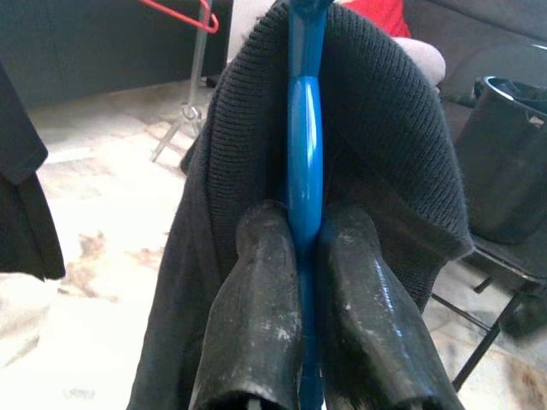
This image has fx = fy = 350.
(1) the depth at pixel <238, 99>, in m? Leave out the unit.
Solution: 0.09
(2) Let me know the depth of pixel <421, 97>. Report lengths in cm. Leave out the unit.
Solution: 8
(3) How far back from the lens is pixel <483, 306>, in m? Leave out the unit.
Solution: 1.10
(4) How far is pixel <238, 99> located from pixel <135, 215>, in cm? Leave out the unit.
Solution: 107
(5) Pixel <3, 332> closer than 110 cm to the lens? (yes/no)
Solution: Yes.
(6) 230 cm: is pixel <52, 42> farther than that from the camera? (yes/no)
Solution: No.
